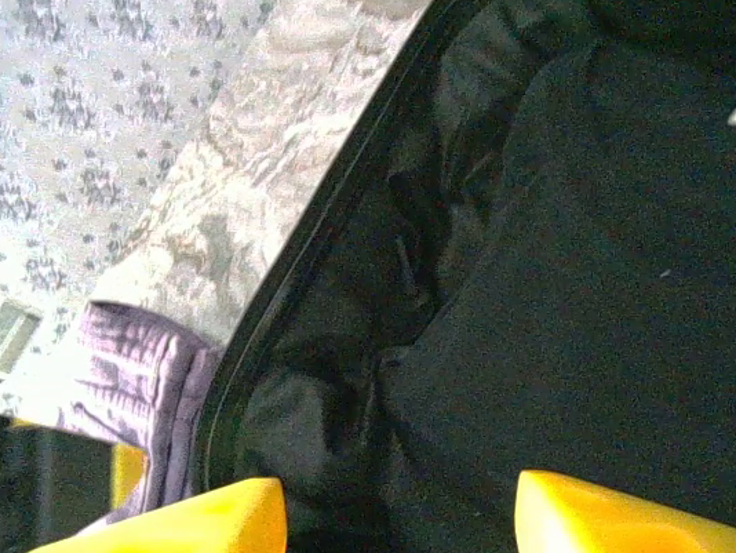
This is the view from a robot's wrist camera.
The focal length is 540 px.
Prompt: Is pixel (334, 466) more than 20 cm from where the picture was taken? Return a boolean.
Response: True

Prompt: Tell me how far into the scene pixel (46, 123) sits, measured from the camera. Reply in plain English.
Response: It's about 57.0 cm away.

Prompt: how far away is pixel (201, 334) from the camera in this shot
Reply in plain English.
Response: Maybe 46.3 cm.

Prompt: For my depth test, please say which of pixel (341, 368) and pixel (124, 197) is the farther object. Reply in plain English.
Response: The more distant is pixel (124, 197).

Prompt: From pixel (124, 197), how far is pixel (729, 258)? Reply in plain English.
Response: That's roughly 62.6 cm.

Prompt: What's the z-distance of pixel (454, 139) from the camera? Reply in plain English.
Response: Around 30.1 cm.

